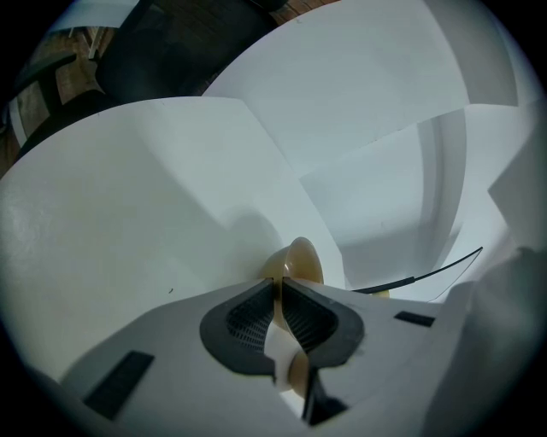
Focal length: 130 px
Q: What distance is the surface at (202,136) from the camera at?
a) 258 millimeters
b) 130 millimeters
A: b)
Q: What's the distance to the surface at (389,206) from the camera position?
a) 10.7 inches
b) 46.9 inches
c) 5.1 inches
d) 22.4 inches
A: d)
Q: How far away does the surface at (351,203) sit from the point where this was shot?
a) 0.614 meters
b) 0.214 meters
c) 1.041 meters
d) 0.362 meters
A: a)
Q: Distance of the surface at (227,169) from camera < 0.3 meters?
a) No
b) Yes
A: b)
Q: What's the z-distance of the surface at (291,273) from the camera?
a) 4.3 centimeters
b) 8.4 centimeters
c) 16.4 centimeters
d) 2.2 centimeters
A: c)
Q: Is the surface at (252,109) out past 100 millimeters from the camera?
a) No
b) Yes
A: b)
